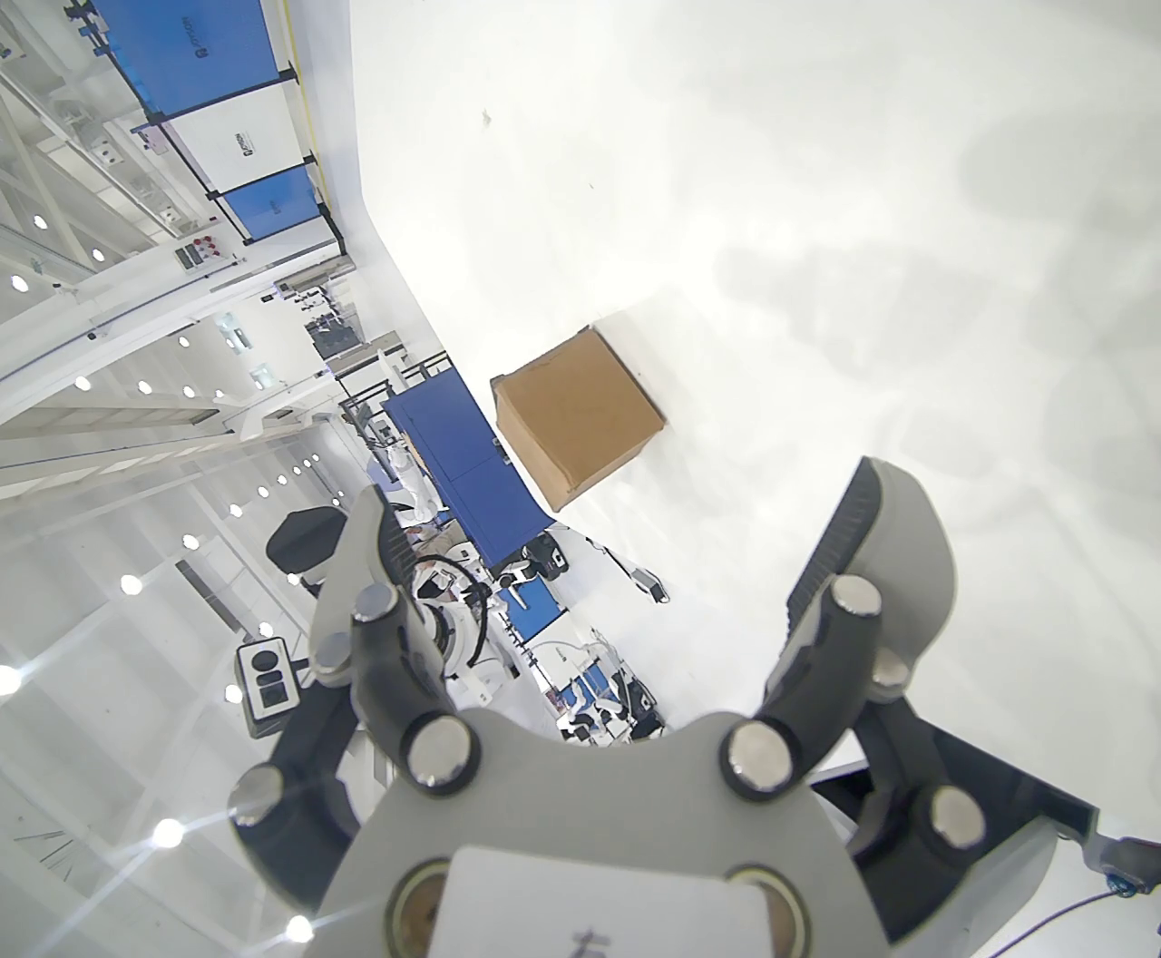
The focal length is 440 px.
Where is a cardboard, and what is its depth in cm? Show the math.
Pixel: (574, 414)
Edge pixels: (538, 359), (612, 471)
Span in the image = √((612 - 538)² + (471 - 359)²) = 134 px
Actual span ≈ 8.8 cm
Distance = focal length × actual span / span in the image = 440 × 8.8 / 134 = 28.9 cm
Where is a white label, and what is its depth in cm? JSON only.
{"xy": [505, 906], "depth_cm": 4.4}
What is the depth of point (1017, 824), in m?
0.542
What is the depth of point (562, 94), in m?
0.208
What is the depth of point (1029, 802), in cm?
54.7
